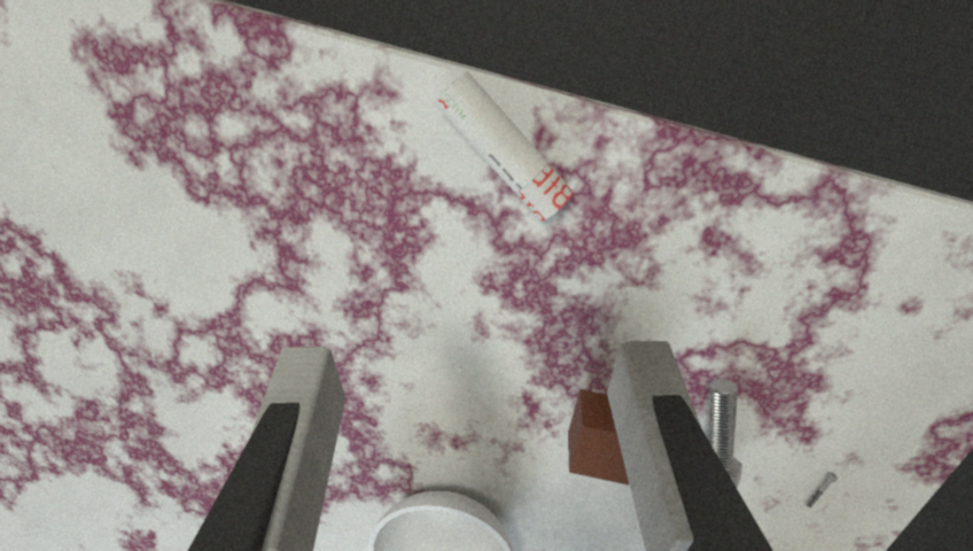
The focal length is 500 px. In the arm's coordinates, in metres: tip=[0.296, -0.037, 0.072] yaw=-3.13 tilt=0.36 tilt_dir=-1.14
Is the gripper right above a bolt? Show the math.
Bolt: pixel (724, 425)
Going straight down, the gripper lands at: (516, 218)
Gap right in the picture ≈ 0.102 m
Gap up in the picture ≈ -0.094 m
Picture right, in the arm's axes = (cos(yaw), sin(yaw)) = (cos(-3.13), sin(-3.13)) = (-1.000, -0.012)
Picture up, in the arm's axes = (-sin(yaw), cos(yaw)) = (0.012, -1.000)
Move = gap right · picture right + gap up · picture up = 0.102 · (-1.000, -0.012) + (-0.094) · (0.012, -1.000) = (-0.103, 0.093) m
Target = tip + move = (0.296, -0.037) + (-0.103, 0.093) = (0.193, 0.056) m
Length of the move = √((-0.103)² + 0.093²) = 0.139 m
Lined up (within 0.02 m)? 0.139 ≥ 0.02, so no
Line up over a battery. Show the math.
Battery: pixel (504, 146)
Going straight down, the gripper lands at: (516, 218)
Gap right in the picture ≈ -0.004 m
Gap up in the picture ≈ 0.035 m
Picture right, in the arm's axes = (cos(yaw), sin(yaw)) = (cos(-3.13), sin(-3.13)) = (-1.000, -0.012)
Picture up, in the arm's axes = (-sin(yaw), cos(yaw)) = (0.012, -1.000)
Move = gap right · picture right + gap up · picture up = -0.004 · (-1.000, -0.012) + 0.035 · (0.012, -1.000) = (0.004, -0.035) m
Target = tip + move = (0.296, -0.037) + (0.004, -0.035) = (0.300, -0.072) m
Length of the move = √(0.004² + (-0.035)²) = 0.035 m
Lined up already (within 0.02 m)? 0.035 ≥ 0.02, so no
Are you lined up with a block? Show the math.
Block: pixel (594, 440)
Going straight down, the gripper lands at: (516, 218)
Gap right in the picture ≈ 0.041 m
Gap up in the picture ≈ -0.097 m
Picture right, in the arm's axes = (cos(yaw), sin(yaw)) = (cos(-3.13), sin(-3.13)) = (-1.000, -0.012)
Picture up, in the arm's axes = (-sin(yaw), cos(yaw)) = (0.012, -1.000)
Move = gap right · picture right + gap up · picture up = 0.041 · (-1.000, -0.012) + (-0.097) · (0.012, -1.000) = (-0.042, 0.097) m
Target = tip + move = (0.296, -0.037) + (-0.042, 0.097) = (0.254, 0.060) m
Length of the move = √((-0.042)² + 0.097²) = 0.106 m
Lined up (within 0.02 m)? 0.106 ≥ 0.02, so no
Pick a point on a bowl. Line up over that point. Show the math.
Bowl: pixel (438, 526)
Going straight down, the gripper lands at: (516, 218)
Gap right in the picture ≈ -0.043 m
Gap up in the picture ≈ -0.194 m
Picture right, in the arm's axes = (cos(yaw), sin(yaw)) = (cos(-3.13), sin(-3.13)) = (-1.000, -0.012)
Picture up, in the arm's axes = (-sin(yaw), cos(yaw)) = (0.012, -1.000)
Move = gap right · picture right + gap up · picture up = -0.043 · (-1.000, -0.012) + (-0.194) · (0.012, -1.000) = (0.041, 0.195) m
Target = tip + move = (0.296, -0.037) + (0.041, 0.195) = (0.337, 0.158) m
Length of the move = √(0.041² + 0.195²) = 0.199 m
Lined up already (within 0.02 m)? 0.199 ≥ 0.02, so no
